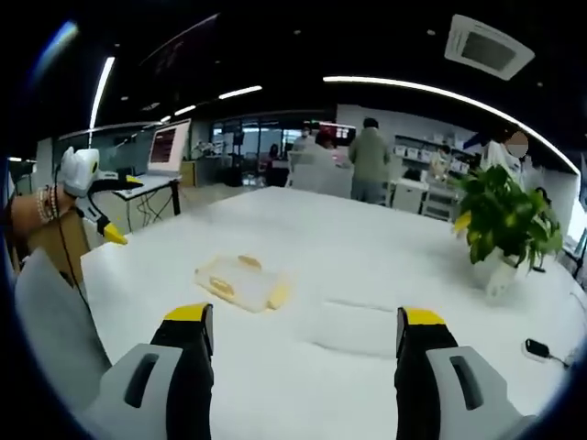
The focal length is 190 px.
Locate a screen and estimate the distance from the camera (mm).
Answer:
(164, 145), 678 mm

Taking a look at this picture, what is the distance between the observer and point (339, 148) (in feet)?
10.539

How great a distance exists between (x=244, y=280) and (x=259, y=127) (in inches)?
222.61

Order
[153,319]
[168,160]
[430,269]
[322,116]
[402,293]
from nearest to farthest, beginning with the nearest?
[153,319] < [402,293] < [430,269] < [168,160] < [322,116]

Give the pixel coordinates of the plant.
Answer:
(505, 220)

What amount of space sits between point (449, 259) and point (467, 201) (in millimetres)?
198

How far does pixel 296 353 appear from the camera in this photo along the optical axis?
0.228 meters

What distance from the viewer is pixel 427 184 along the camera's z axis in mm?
2596

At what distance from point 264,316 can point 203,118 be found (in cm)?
636.8

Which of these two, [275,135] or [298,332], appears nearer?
[298,332]

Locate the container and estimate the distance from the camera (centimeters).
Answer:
(240,282), 35.6 centimeters

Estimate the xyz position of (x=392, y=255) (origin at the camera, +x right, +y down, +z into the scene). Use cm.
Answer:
(25.9, 9.2, 51.0)

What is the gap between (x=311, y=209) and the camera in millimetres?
862

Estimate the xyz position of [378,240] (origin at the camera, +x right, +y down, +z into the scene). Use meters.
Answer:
(0.250, 0.056, 0.598)

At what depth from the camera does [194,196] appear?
149.81 inches

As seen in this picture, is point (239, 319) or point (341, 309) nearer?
point (239, 319)

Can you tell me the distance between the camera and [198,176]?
15.487ft

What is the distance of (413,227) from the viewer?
0.739 metres

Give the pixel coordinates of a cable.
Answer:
(537, 347)

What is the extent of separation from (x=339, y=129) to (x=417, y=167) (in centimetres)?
286.4

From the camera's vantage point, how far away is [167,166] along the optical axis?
2.193 feet
